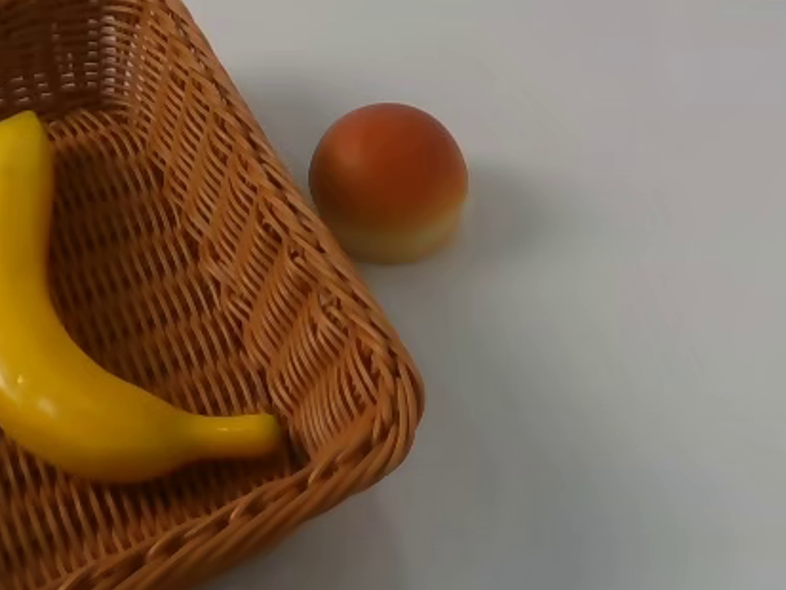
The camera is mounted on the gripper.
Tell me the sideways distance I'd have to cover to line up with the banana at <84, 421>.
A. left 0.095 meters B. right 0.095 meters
A.
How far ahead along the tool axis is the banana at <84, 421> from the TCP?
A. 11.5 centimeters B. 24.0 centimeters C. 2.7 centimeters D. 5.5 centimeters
B.
